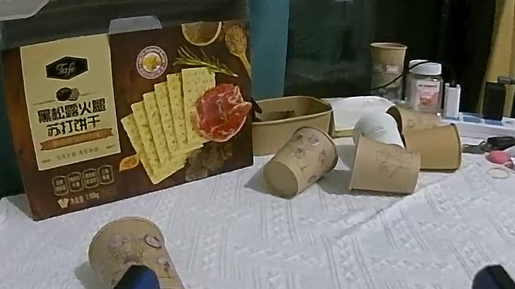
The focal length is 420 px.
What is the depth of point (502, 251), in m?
0.416
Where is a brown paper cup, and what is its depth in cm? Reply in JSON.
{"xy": [305, 157], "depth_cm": 52.1}
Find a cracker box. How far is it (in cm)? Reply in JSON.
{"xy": [123, 102], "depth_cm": 46.8}
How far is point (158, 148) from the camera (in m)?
0.517
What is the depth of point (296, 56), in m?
1.348
